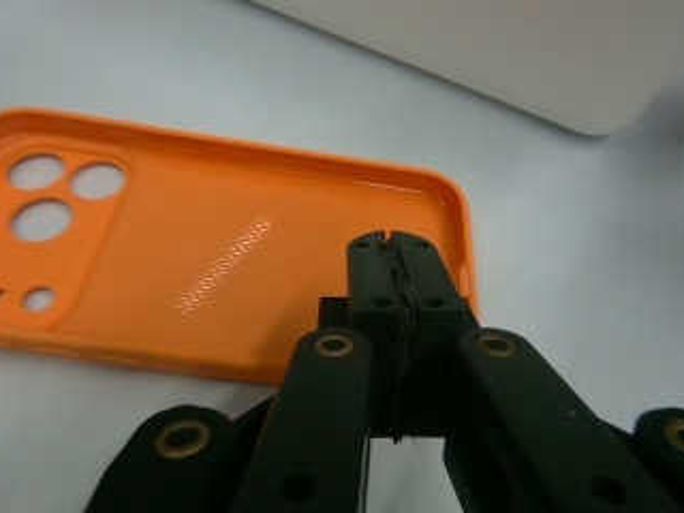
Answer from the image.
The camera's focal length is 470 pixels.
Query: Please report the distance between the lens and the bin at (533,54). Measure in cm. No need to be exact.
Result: Roughly 17 centimeters
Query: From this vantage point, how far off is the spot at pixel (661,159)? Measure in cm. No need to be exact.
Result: Roughly 19 centimeters
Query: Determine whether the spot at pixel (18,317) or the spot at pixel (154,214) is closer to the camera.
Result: The spot at pixel (18,317)
